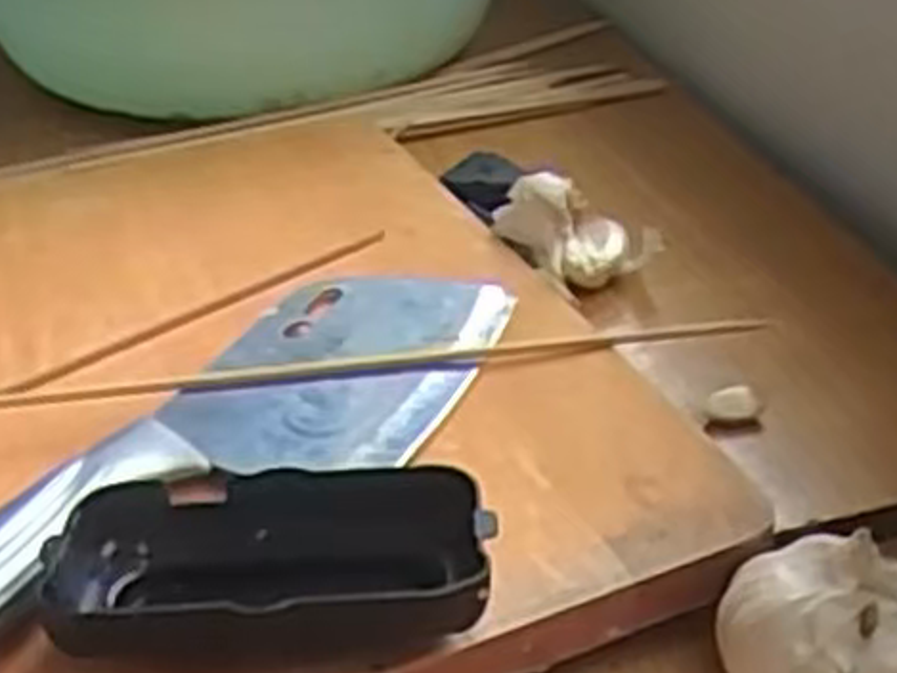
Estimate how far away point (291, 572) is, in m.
0.33
